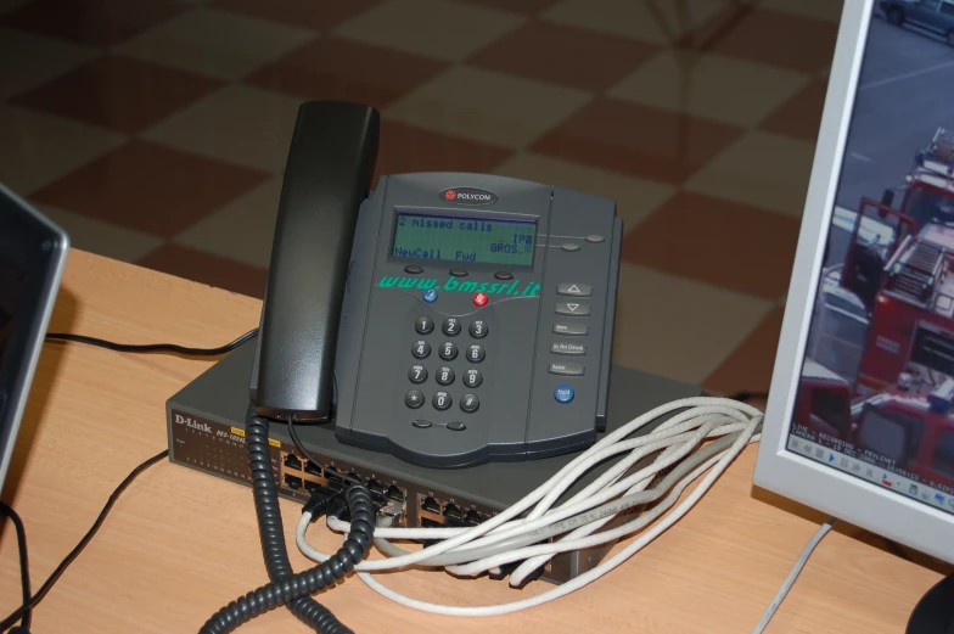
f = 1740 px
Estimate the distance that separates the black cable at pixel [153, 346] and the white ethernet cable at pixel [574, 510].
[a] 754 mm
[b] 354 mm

b

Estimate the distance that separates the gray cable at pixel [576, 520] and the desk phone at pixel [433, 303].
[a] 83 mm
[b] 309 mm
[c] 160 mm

c

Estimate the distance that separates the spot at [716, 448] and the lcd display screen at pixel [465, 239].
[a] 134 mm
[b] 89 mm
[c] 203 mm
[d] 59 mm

c

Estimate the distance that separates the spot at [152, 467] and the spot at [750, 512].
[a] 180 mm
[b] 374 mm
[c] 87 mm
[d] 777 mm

b

